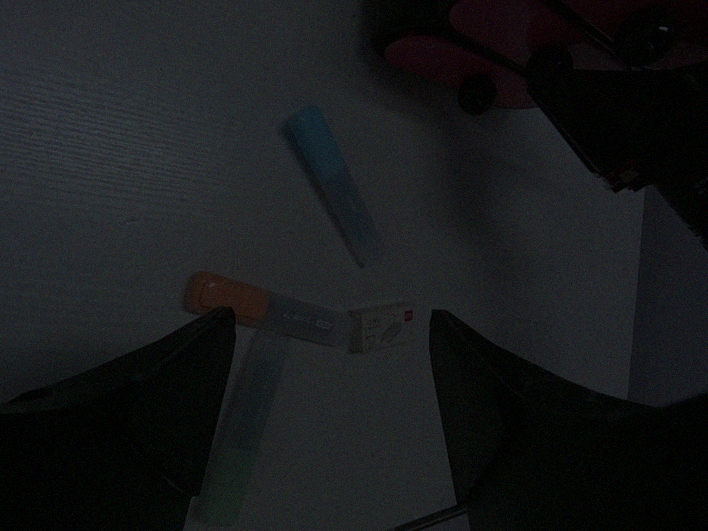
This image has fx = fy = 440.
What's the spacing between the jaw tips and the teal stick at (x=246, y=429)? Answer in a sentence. It measures 15.1cm.
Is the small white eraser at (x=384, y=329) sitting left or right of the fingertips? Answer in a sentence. Pretty sure it's right.
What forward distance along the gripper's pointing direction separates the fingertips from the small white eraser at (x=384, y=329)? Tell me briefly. Looks like 9.0cm.
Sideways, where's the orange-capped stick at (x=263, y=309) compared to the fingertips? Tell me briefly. For the orange-capped stick at (x=263, y=309): 4.5cm left.
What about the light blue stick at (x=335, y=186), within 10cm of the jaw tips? Nope.
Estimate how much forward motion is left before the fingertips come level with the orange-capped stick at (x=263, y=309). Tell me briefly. 6.7cm from the fingertips.
